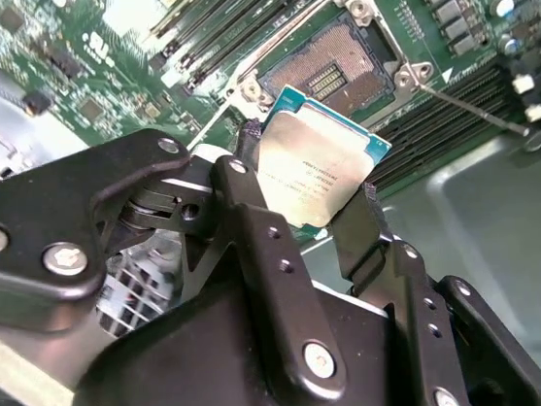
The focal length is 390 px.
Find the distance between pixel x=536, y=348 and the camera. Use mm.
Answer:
148
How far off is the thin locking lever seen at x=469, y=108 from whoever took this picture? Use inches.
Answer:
8.6
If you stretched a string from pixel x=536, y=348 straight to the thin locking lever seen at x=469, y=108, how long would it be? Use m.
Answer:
0.133
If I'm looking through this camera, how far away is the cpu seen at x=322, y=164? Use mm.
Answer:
144
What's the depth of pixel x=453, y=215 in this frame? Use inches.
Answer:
8.7
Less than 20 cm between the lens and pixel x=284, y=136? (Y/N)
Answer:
Y
